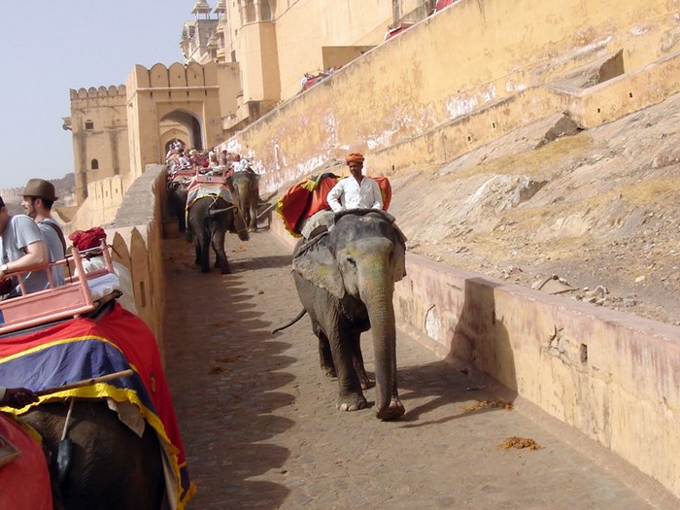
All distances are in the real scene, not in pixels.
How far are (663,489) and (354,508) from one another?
164cm

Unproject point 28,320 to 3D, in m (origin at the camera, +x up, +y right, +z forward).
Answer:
(-0.28, -1.34, 4.54)

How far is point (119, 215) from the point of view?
616 inches

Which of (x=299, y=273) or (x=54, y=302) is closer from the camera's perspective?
(x=54, y=302)

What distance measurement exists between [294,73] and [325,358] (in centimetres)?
4398

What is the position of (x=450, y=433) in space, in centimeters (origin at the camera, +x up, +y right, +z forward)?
(-118, 73, 686)

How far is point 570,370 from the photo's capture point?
6258 millimetres

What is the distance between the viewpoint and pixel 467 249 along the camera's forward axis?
11495mm

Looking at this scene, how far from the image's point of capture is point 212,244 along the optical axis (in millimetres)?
16494

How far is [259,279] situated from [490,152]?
4293 mm

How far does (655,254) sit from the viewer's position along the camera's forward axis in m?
8.26

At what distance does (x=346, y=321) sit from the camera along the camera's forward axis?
7.91 metres

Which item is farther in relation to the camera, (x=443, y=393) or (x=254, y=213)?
(x=254, y=213)

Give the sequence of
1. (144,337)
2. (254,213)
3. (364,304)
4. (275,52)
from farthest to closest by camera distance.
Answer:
(275,52) > (254,213) > (364,304) > (144,337)

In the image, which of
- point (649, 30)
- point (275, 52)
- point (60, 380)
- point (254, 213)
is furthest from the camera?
point (275, 52)

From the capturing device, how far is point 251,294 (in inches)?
545

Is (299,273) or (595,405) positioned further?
(299,273)

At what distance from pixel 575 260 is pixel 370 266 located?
8.45 feet

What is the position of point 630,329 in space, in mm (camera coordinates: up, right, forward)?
(-383, 1489, 5289)

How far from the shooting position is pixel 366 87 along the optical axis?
2782 centimetres

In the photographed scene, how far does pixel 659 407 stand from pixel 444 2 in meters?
25.3

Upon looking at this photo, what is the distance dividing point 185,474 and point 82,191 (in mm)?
64156

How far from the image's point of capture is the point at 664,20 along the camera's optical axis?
1675 cm
